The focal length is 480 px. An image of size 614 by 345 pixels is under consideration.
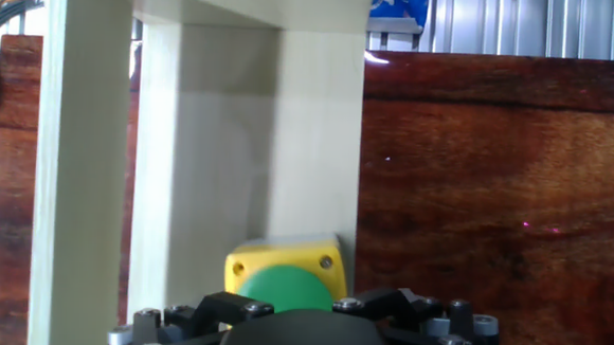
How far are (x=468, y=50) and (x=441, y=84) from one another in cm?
5.4

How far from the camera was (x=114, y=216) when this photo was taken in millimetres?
309

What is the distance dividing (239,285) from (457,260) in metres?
0.39

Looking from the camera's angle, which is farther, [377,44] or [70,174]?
[377,44]

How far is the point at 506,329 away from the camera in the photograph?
0.60m

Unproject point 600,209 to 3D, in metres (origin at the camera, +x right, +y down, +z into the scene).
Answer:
(0.361, 0.045, 0.588)

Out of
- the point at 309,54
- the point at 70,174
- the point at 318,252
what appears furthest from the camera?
the point at 309,54

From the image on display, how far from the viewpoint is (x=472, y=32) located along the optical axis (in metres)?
0.60

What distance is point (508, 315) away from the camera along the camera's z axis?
0.60 metres

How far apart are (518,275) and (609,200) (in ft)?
0.47

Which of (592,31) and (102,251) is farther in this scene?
(592,31)

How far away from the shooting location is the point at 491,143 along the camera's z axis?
1.952ft

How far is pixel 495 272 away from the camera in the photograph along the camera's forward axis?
597 mm

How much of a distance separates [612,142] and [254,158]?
0.48 m

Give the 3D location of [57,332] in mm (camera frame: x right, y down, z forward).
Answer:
(-128, 82, 250)

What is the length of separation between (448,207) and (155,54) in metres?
0.40

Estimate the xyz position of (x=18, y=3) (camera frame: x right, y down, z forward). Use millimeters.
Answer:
(-380, -222, 630)

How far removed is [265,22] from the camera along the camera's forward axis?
336 millimetres

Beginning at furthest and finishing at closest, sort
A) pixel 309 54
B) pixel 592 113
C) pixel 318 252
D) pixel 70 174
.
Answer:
pixel 592 113 → pixel 309 54 → pixel 318 252 → pixel 70 174

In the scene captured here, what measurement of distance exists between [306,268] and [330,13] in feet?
0.54

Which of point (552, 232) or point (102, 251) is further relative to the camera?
point (552, 232)

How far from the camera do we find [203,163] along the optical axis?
0.35 metres

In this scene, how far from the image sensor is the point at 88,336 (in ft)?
0.93
